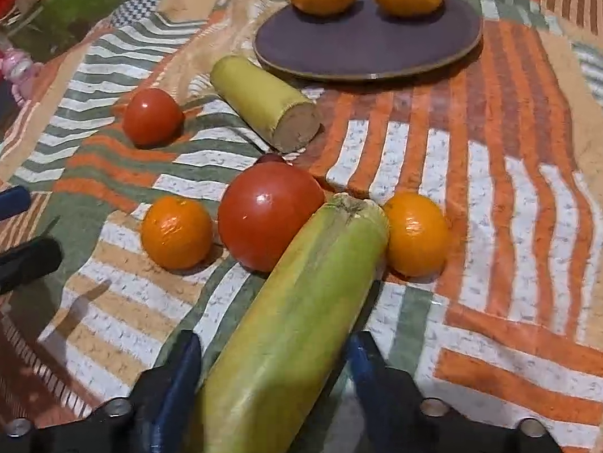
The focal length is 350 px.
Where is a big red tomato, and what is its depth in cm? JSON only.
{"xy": [271, 200], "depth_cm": 13.8}
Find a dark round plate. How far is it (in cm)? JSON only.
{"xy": [362, 44], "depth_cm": 23.5}
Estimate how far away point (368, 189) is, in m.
0.157
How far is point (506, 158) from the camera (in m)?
0.160
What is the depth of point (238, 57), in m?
0.229
